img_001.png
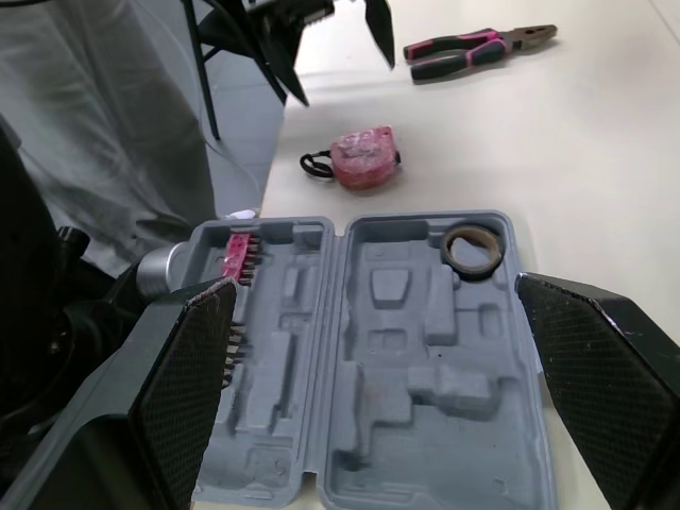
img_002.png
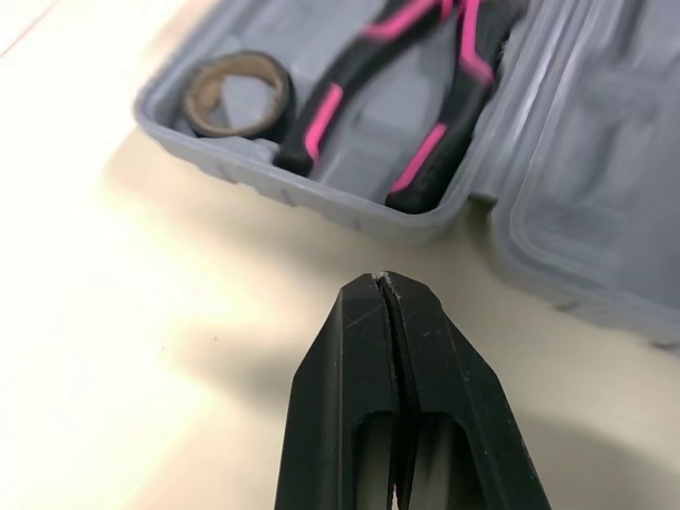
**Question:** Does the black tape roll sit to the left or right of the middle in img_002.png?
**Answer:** left

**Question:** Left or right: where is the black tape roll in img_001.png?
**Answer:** right

